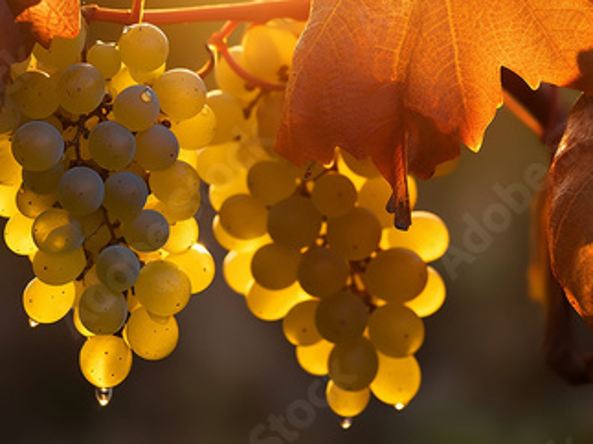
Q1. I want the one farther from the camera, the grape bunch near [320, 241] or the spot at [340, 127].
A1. the grape bunch near [320, 241]

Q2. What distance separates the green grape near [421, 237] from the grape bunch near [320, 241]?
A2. around 1.2 inches

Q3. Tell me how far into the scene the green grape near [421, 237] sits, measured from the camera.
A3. around 15.1 inches

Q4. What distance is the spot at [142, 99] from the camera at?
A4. around 12.7 inches

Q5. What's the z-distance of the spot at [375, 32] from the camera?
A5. around 12.4 inches

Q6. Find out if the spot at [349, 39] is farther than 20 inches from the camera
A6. no

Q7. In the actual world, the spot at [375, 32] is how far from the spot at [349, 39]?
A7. around 0.3 inches

